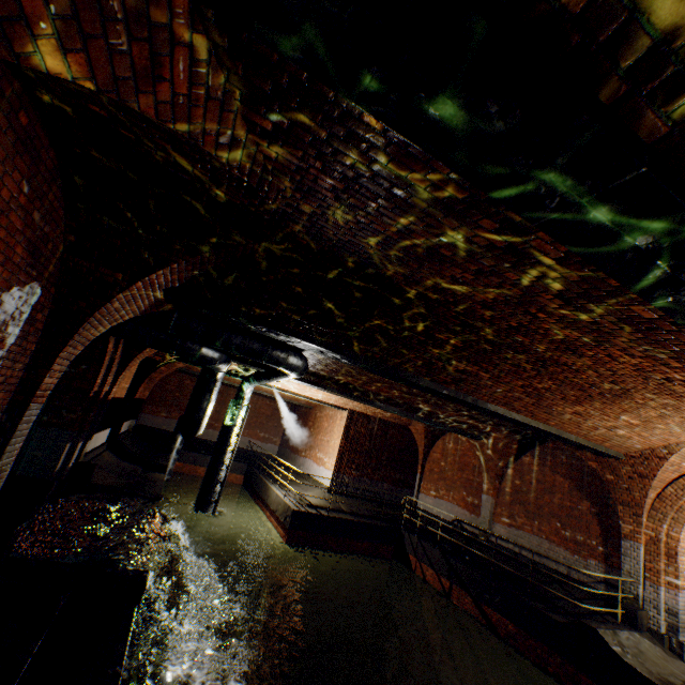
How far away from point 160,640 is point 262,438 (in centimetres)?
1349

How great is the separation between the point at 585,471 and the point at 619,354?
924cm

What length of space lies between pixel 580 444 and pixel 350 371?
6354mm

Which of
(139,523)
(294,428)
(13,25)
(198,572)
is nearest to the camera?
(13,25)

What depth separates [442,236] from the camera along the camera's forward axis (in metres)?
2.88

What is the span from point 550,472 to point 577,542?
2.19 m

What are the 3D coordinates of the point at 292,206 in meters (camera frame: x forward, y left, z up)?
(3.22, 0.47, 1.28)

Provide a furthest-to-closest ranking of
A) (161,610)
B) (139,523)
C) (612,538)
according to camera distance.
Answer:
(161,610), (612,538), (139,523)

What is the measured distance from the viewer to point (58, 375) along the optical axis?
4.84m

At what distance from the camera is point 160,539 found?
18.8 m

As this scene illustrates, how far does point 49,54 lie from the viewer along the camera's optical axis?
5.03ft

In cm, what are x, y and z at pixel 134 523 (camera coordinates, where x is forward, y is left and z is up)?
(770, 468, -408)

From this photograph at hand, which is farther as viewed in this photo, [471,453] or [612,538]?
[471,453]

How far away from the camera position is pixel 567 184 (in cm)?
172

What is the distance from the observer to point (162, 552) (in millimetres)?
18000

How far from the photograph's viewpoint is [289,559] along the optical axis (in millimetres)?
12672

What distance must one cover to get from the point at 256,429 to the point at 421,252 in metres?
23.5

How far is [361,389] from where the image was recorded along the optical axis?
11.3 m

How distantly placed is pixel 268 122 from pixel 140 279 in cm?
326

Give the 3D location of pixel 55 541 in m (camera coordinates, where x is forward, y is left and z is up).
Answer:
(6.30, 5.29, -3.65)

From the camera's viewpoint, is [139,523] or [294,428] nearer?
[139,523]

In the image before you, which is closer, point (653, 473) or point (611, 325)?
point (611, 325)

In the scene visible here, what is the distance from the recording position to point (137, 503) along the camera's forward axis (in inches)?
334
